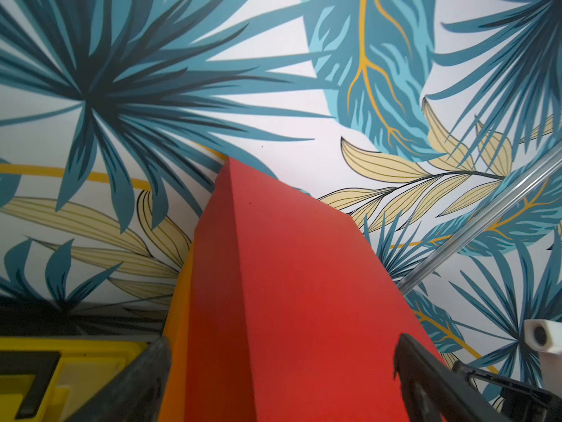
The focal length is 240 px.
my fingertips and the yellow-and-black toolbox near (x=19, y=376), less than 26 inches apart? yes
